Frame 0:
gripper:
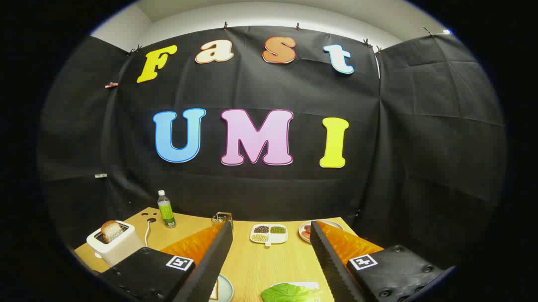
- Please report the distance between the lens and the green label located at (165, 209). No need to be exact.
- 60 cm.
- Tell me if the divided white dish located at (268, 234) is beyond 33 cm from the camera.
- Yes.
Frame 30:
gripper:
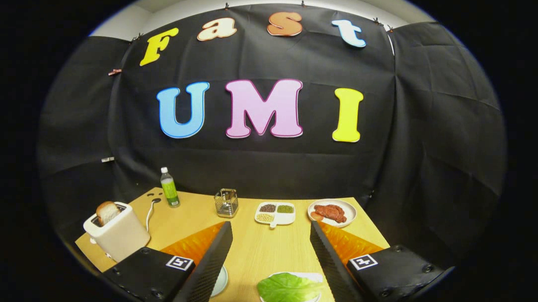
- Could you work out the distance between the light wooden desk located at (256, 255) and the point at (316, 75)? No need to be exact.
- 89 cm.
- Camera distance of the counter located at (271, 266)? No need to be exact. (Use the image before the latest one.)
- 42 cm.
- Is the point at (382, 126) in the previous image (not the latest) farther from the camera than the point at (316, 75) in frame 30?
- Yes.
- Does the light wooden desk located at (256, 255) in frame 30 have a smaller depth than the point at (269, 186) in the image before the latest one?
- Yes.
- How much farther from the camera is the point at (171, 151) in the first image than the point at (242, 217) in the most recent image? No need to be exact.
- 19 cm.
